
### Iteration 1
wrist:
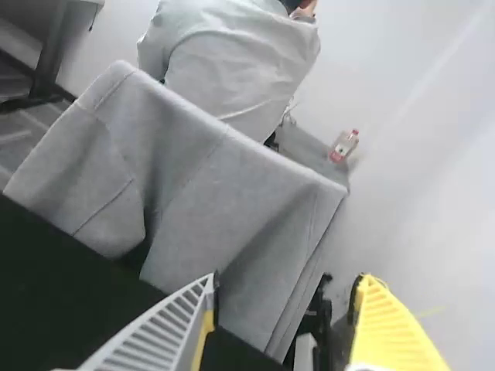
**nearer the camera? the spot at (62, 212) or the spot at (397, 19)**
spot at (62, 212)


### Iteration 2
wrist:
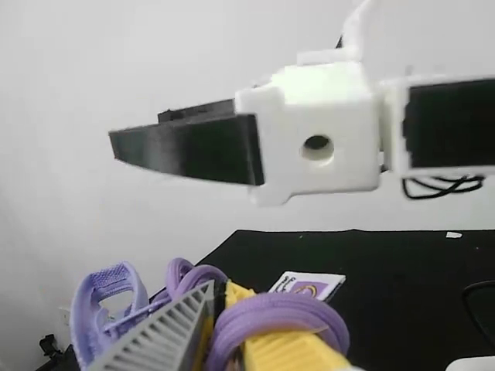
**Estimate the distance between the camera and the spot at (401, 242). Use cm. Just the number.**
49.0

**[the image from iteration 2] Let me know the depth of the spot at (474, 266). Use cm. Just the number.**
41.0


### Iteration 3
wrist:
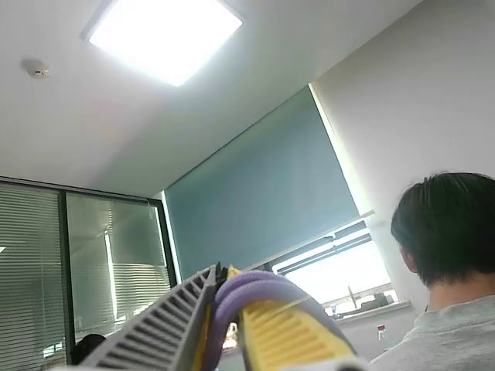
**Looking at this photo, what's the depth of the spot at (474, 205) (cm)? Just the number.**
55.5

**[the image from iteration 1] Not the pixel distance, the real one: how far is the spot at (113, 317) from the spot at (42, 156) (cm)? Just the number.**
26.3


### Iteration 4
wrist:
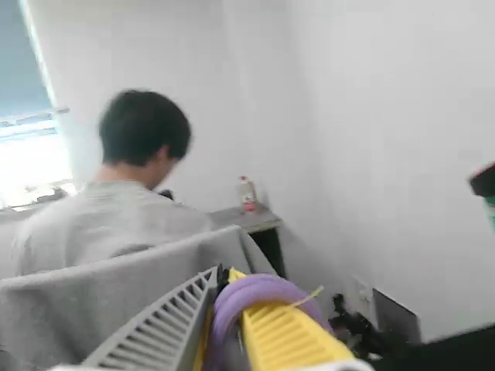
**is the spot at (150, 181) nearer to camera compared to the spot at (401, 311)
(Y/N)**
Y.

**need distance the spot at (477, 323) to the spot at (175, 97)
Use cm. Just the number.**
169.3

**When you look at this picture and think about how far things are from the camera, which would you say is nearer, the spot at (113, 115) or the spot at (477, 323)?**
spot at (113, 115)


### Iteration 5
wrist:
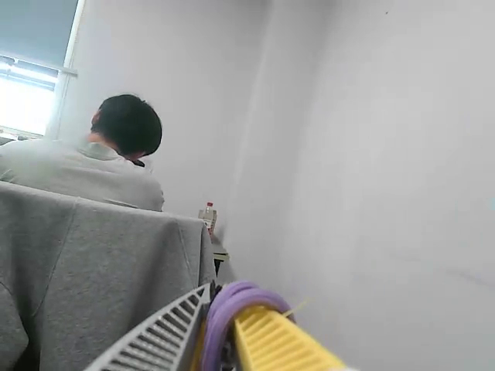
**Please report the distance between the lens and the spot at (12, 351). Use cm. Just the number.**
49.6

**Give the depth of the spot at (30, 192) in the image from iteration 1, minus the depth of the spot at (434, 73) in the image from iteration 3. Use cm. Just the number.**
-130.1

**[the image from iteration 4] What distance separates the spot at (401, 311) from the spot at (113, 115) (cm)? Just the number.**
128.4

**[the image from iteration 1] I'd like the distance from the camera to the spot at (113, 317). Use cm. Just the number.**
45.1

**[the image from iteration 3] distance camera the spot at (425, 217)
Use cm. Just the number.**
59.1

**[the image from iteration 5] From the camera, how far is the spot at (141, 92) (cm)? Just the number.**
198.9

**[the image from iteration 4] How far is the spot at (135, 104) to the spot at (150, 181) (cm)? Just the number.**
17.4

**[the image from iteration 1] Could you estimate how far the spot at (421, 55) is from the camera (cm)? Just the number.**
168.0

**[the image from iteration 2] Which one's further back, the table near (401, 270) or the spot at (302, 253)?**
spot at (302, 253)

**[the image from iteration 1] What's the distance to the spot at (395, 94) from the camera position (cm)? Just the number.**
175.7

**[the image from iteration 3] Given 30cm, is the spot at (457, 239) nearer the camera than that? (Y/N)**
N.

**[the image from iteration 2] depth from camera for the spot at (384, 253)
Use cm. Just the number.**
47.6

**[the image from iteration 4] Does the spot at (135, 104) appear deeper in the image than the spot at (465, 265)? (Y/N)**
N.

